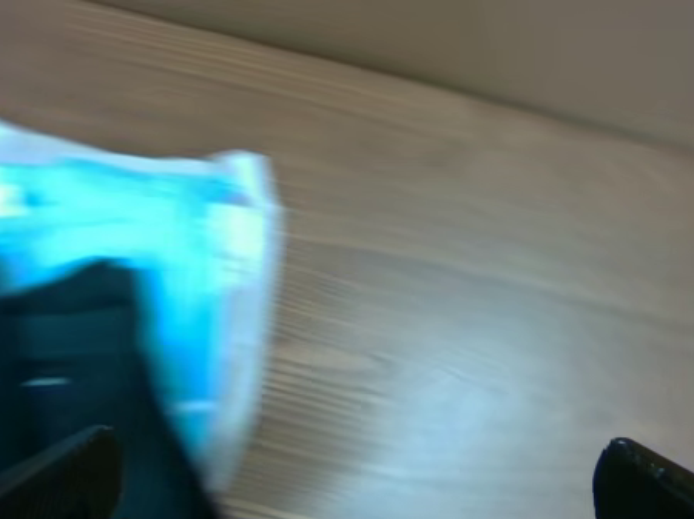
left or right for the black garment at <6, 371>
A) left B) right
Answer: A)
How far is the black garment at <6, 371> in front of your fingers, counting only the gripper's forward direction?
A) 15.8 centimetres B) 10.6 centimetres
Answer: A)
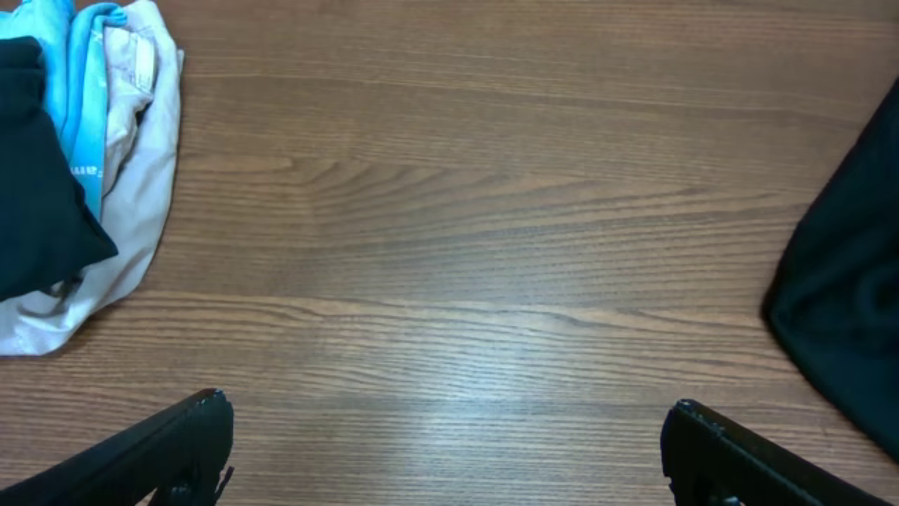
left or right for the small white tag
A) right B) left
Answer: B)
How far is the small white tag in front of your fingers, counting only the gripper's forward direction?
A) 50.3 centimetres B) 76.7 centimetres C) 33.0 centimetres D) 21.7 centimetres
Answer: C)
